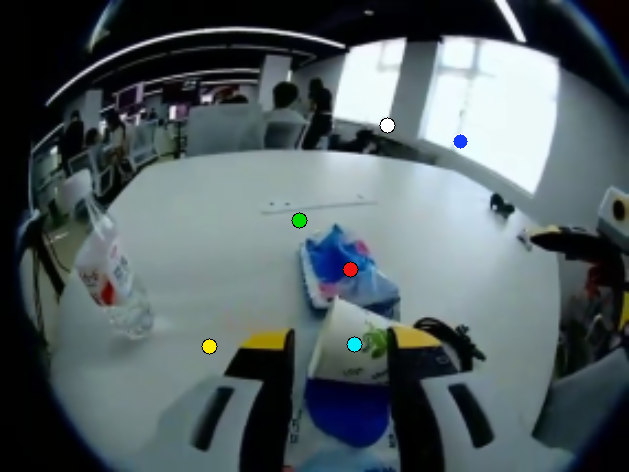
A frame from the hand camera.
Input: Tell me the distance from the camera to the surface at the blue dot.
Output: 194.9 centimetres.
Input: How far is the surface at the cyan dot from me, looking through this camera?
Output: 12.7 centimetres.
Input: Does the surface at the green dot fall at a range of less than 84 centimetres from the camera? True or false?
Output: True.
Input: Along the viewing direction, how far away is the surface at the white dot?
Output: 272.5 centimetres.
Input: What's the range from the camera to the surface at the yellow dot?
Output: 16.0 centimetres.
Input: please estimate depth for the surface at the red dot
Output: 21.7 centimetres.
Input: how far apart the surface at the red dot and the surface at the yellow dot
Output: 16.9 centimetres.
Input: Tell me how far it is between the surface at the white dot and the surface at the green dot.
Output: 303.7 centimetres.
